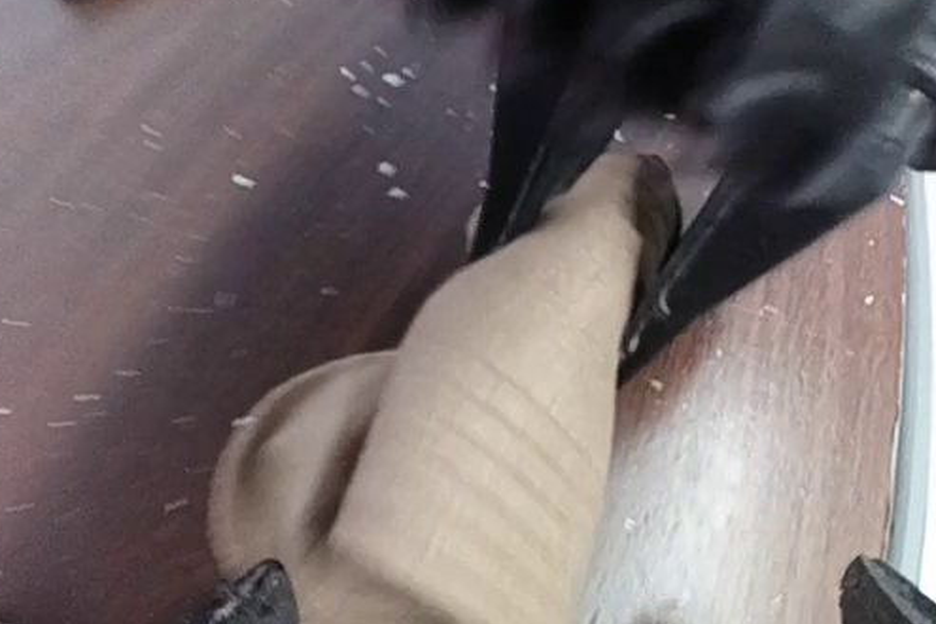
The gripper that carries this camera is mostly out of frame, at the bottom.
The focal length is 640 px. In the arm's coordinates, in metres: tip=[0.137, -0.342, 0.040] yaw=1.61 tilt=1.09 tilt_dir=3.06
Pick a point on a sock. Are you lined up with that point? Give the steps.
Sock: at (471, 469)
Going straight down, the gripper lands at: (569, 604)
Gap right in the image ≈ -0.017 m
Gap up in the image ≈ 0.017 m
Image right, in the arm's axes = (cos(yaw), sin(yaw)) = (cos(1.61), sin(1.61)) = (-0.039, 0.999)
Image up, in the arm's axes = (-sin(yaw), cos(yaw)) = (-0.999, -0.039)
Move = gap right × image right + gap up × image up = -0.017 × (-0.039, 0.999) + 0.017 × (-0.999, -0.039) = (-0.016, -0.018) m
New position = tip + move = (0.137, -0.342) + (-0.016, -0.018) = (0.121, -0.360) m
Distance to move = √((-0.016)² + (-0.018)²) = 0.024 m
Lined up (within 0.02 m)? 0.024 ≥ 0.02, so no
